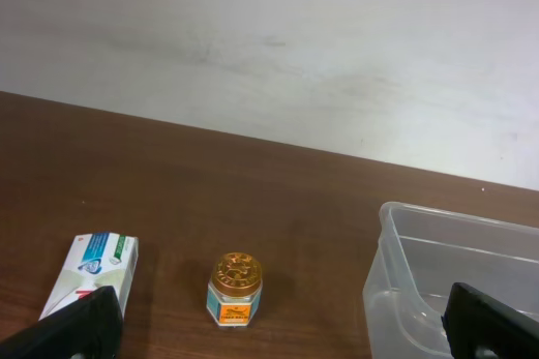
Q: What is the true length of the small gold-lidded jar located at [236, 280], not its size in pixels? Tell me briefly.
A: That's around 5.9 cm.
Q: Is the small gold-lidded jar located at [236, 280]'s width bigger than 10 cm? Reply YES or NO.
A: NO
